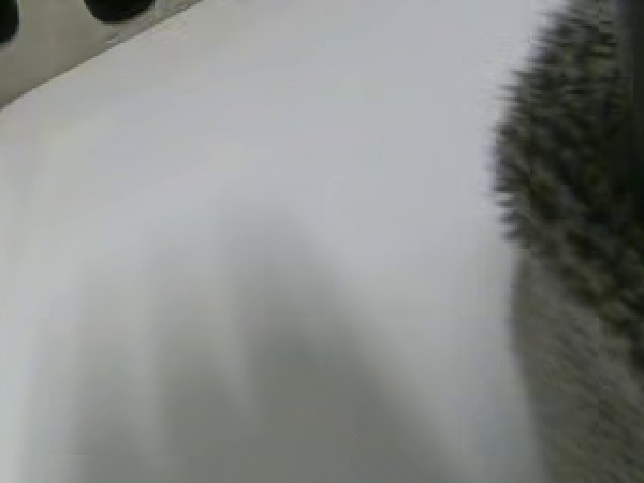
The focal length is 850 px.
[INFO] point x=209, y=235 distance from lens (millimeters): 337
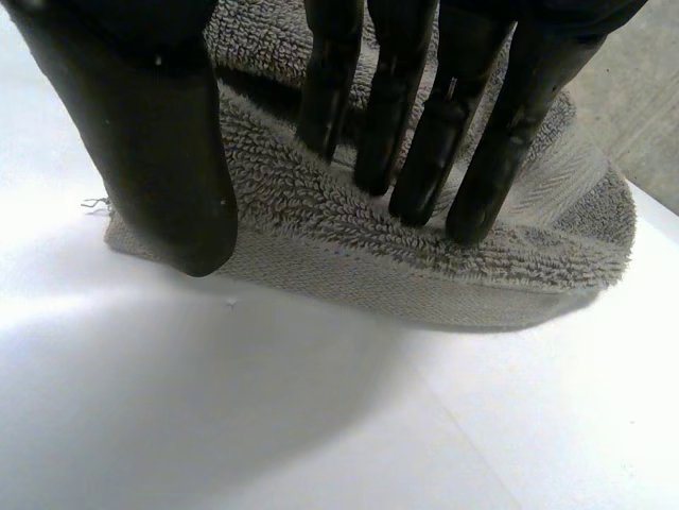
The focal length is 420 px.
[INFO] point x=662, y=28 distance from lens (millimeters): 485
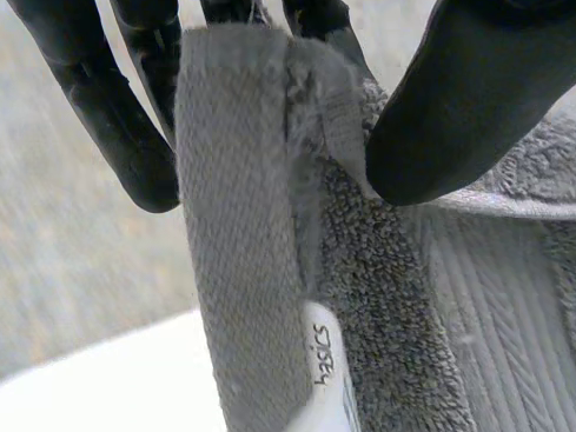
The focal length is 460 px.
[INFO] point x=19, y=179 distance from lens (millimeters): 605
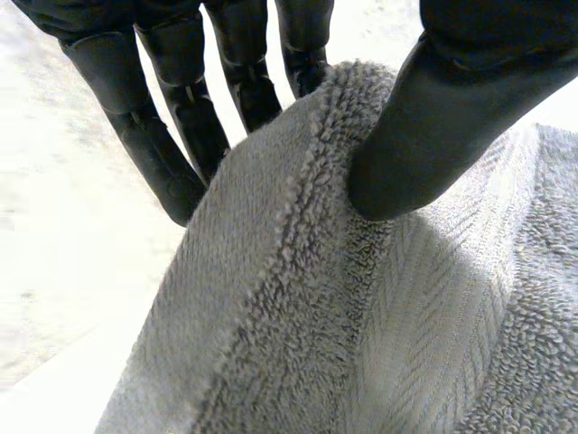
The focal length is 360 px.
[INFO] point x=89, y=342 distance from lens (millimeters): 512
